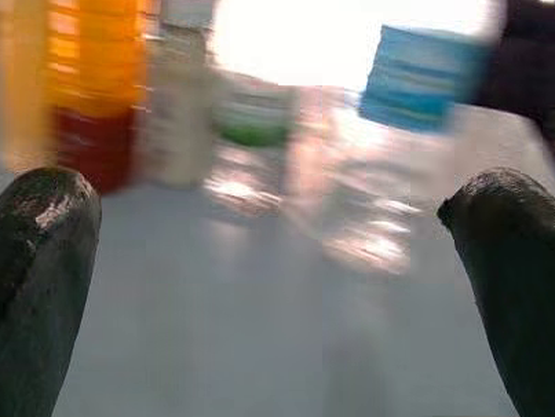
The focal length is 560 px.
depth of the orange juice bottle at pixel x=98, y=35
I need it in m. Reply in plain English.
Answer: Estimated at 0.350 m.
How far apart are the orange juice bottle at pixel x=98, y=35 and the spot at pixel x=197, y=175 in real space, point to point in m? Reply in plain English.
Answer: roughly 0.126 m
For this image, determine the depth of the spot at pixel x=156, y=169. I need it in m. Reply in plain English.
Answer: It's 0.424 m away.
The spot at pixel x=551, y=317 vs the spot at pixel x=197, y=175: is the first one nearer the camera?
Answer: Yes.
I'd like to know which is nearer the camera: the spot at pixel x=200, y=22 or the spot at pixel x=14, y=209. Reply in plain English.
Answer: The spot at pixel x=14, y=209.
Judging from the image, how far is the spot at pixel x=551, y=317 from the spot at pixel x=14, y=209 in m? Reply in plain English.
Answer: 0.073 m or so.
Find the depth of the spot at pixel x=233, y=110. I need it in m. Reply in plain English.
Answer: It's roughly 0.381 m from the lens.
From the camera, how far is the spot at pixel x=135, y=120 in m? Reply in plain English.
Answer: About 0.396 m.
